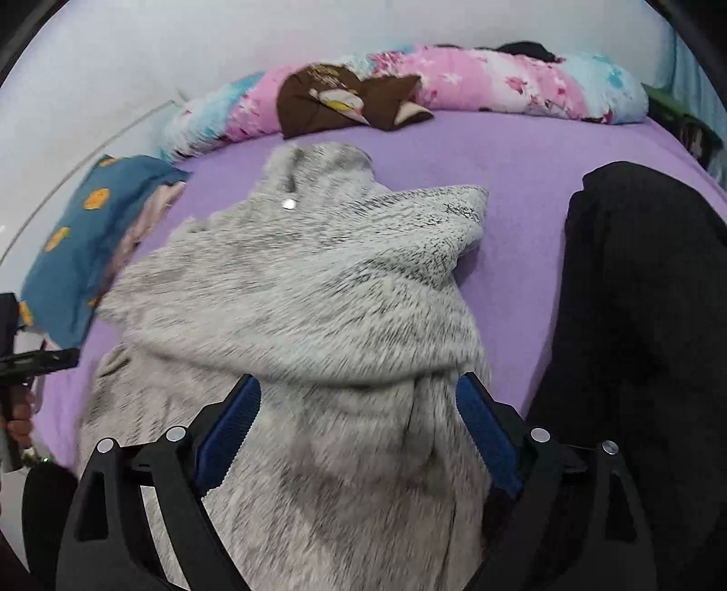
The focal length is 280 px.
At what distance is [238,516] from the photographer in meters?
0.171

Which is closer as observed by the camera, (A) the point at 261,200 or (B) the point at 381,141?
(A) the point at 261,200

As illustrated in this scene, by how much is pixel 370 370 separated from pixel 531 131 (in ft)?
2.296

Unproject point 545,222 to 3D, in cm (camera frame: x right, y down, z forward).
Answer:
(25.3, -10.7, 29.9)

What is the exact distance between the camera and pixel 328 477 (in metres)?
0.185

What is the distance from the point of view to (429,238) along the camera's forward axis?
0.204 meters

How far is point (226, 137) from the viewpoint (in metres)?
0.808

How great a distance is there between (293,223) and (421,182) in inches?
9.01

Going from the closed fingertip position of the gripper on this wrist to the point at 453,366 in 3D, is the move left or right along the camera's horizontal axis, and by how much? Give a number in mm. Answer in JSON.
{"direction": "right", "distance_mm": 59}

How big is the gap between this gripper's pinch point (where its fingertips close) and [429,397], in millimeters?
65

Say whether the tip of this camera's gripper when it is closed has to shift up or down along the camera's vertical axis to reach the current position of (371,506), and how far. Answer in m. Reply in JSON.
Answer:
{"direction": "down", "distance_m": 0.114}

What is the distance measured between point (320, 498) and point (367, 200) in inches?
11.93

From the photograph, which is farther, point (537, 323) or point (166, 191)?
point (166, 191)

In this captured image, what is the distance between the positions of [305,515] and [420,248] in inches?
8.88

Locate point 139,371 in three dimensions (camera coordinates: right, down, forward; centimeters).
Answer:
(-28.3, 8.9, 27.7)

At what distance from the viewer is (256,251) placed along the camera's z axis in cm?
30.1

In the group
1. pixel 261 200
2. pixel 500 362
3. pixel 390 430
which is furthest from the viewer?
pixel 261 200

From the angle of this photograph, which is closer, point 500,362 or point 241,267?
point 500,362

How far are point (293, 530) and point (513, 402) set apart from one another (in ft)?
0.667

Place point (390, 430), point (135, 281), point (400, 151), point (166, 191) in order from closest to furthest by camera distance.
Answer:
point (390, 430) → point (135, 281) → point (400, 151) → point (166, 191)

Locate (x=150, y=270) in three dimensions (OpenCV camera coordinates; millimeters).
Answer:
(-282, -45, 308)

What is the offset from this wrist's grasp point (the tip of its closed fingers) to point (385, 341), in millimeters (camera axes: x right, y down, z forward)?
(18, -13, 42)

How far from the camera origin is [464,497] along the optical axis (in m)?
0.142

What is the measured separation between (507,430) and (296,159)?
44.1cm

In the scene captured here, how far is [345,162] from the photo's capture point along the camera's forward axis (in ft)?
1.292

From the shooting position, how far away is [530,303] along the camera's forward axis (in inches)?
9.30

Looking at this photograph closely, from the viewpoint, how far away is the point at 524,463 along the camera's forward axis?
0.200 ft
